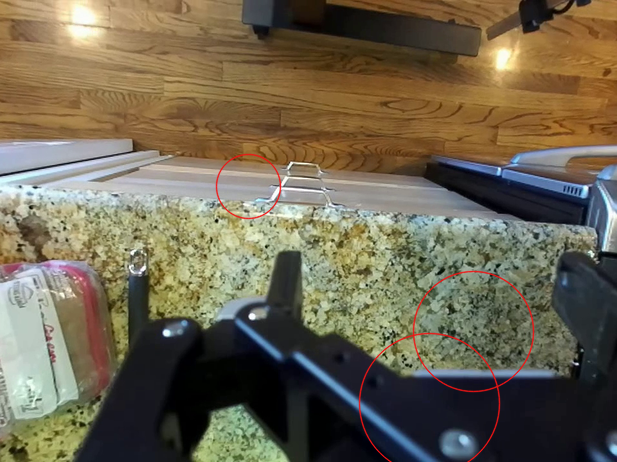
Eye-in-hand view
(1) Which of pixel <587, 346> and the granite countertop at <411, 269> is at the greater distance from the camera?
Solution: The granite countertop at <411, 269> is farther.
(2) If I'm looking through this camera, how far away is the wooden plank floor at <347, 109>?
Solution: Somewhere near 151.7cm.
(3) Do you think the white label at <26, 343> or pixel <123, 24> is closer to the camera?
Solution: The white label at <26, 343> is closer.
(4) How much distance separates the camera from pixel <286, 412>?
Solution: The depth is 10.2cm.
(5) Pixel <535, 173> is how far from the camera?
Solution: Around 80.8cm.
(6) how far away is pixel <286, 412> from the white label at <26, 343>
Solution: Estimated: 55.3cm.
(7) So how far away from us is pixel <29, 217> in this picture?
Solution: I'd say 59.5cm.
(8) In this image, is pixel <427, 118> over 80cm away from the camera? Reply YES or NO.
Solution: YES
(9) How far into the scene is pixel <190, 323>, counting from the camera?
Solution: Pixel <190, 323> sits about 11.3cm away.
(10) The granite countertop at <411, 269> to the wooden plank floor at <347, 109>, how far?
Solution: Around 101.3cm, point to point.
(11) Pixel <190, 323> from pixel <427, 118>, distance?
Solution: Best guess: 152.2cm.
